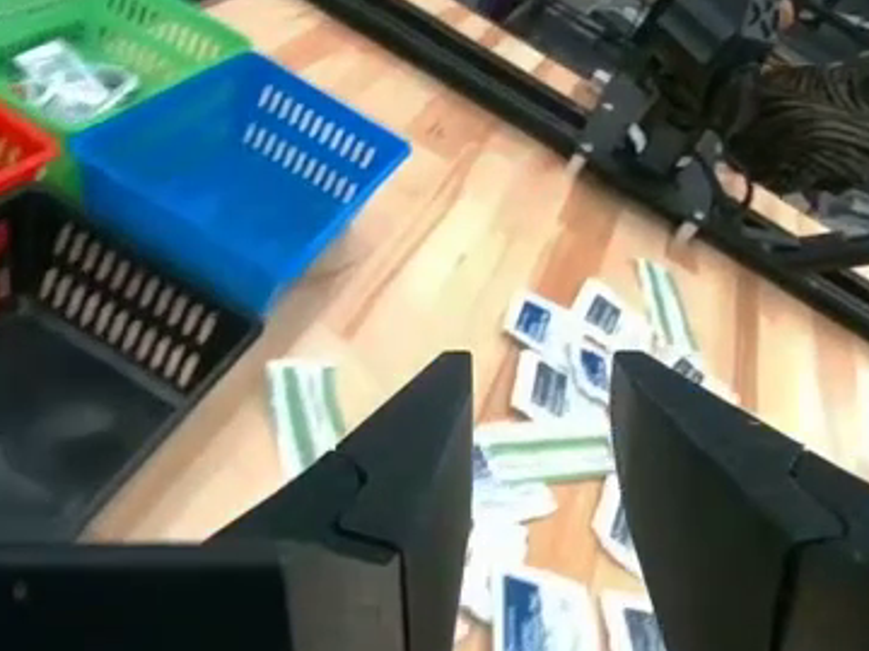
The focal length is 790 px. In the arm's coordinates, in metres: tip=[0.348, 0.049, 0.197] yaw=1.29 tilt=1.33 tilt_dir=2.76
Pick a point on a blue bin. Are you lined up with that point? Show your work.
Blue bin: at (232, 172)
Spot straight below the gripper: below the picture
Offset right in the picture ≈ -0.086 m
Offset up in the picture ≈ 0.316 m
Picture right, in the arm's axes = (cos(yaw), sin(yaw)) = (cos(1.29), sin(1.29)) = (0.277, 0.961)
Picture up, in the arm's axes = (-sin(yaw), cos(yaw)) = (-0.961, 0.277)
Move = offset right × picture right + offset up × picture up = -0.086 × (0.277, 0.961) + 0.316 × (-0.961, 0.277) = (-0.327, 0.005) m
Target = tip + move = (0.348, 0.049) + (-0.327, 0.005) = (0.021, 0.054) m
Distance to move = √((-0.327)² + 0.005²) = 0.327 m
Lined up (within 0.02 m)? 0.327 ≥ 0.02, so no
